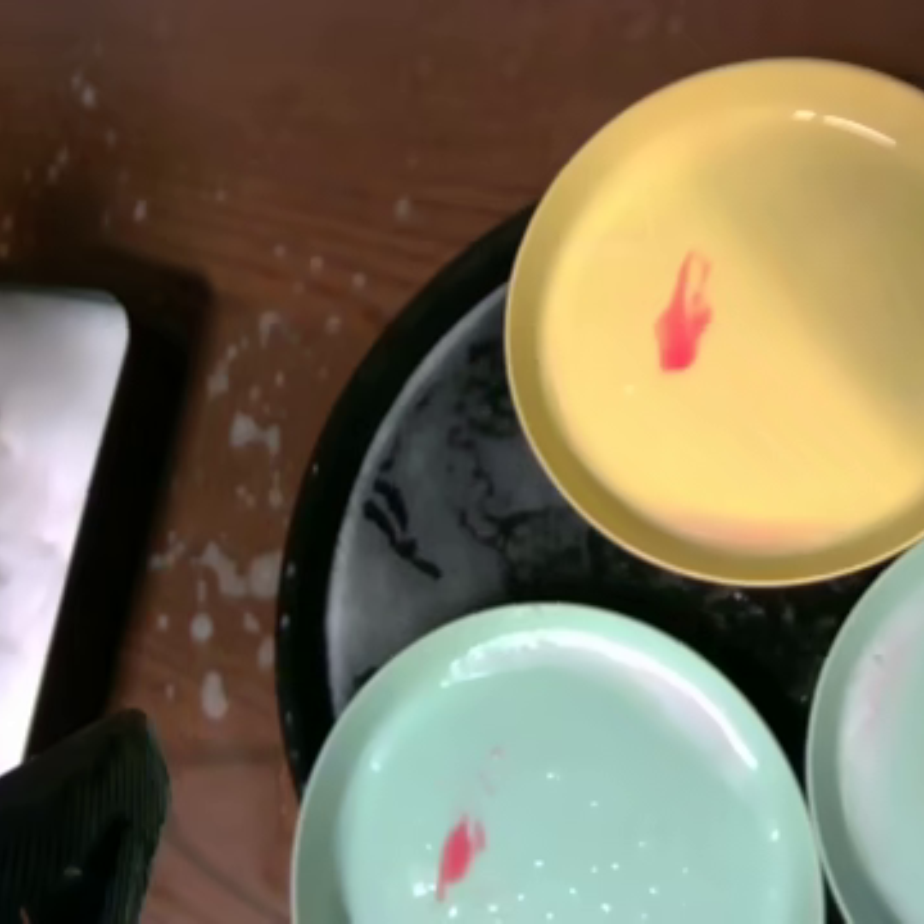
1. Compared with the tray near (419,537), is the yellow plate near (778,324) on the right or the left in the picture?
right
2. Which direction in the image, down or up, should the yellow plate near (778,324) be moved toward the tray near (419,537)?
down
